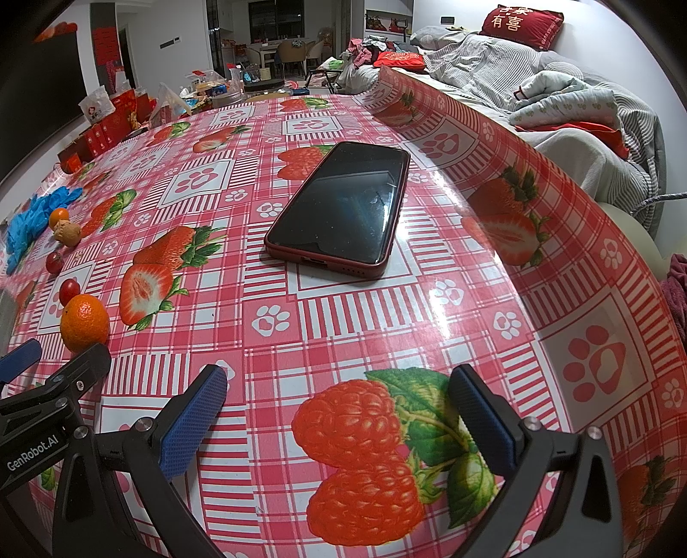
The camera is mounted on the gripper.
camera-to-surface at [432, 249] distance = 6.5 in
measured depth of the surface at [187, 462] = 2.6 in
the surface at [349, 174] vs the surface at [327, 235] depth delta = 1.6 in
